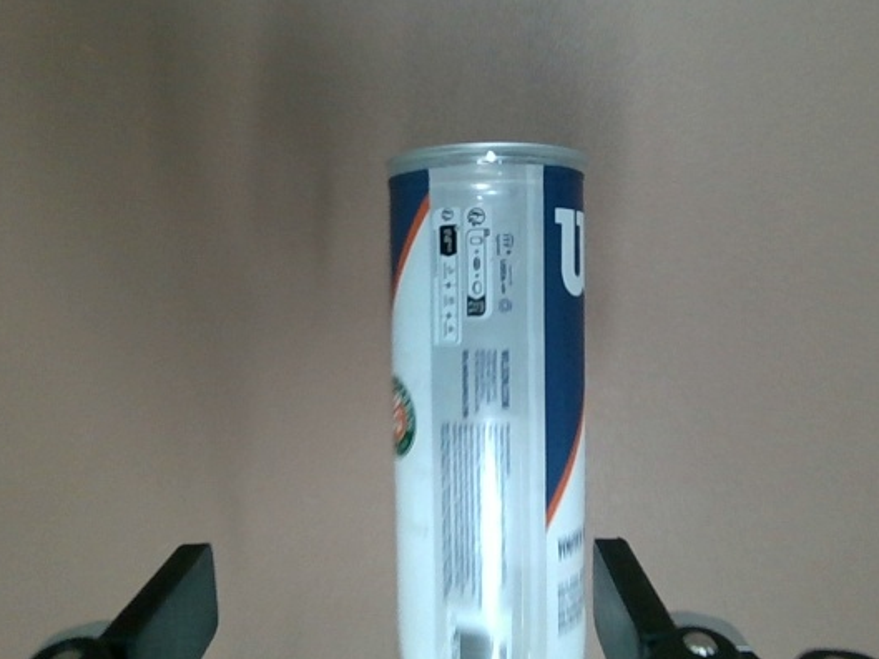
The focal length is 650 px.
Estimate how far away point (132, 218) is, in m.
0.300
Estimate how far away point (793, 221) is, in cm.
27.2
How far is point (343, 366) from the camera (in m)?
0.294
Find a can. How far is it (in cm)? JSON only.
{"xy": [486, 214], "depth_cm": 17.3}
